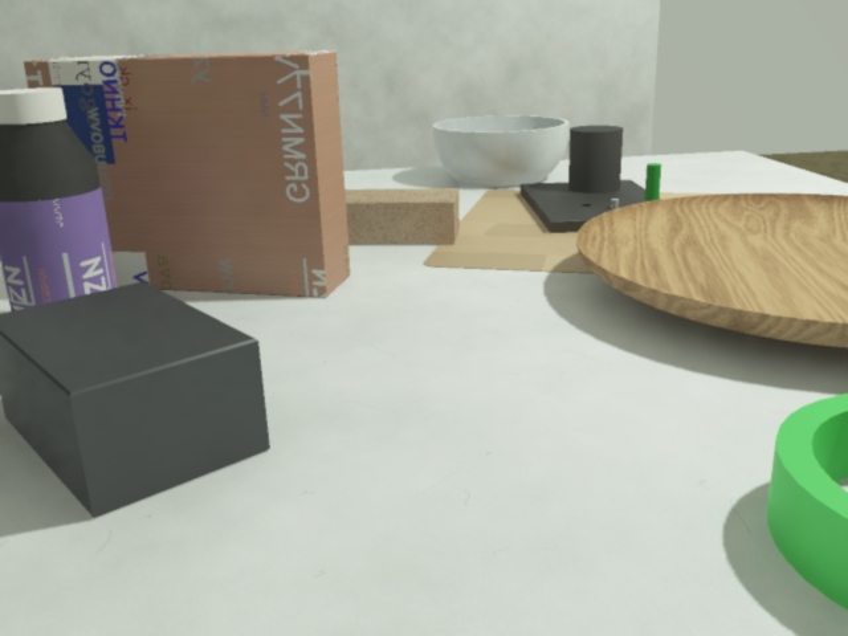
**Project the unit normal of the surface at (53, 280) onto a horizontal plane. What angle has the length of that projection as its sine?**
Roughly 90°.

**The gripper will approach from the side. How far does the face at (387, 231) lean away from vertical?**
Roughly 0°.

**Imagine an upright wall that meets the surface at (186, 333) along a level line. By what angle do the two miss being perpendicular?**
Roughly 0°.

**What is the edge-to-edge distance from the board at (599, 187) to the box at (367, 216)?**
Roughly 5.9 centimeters.

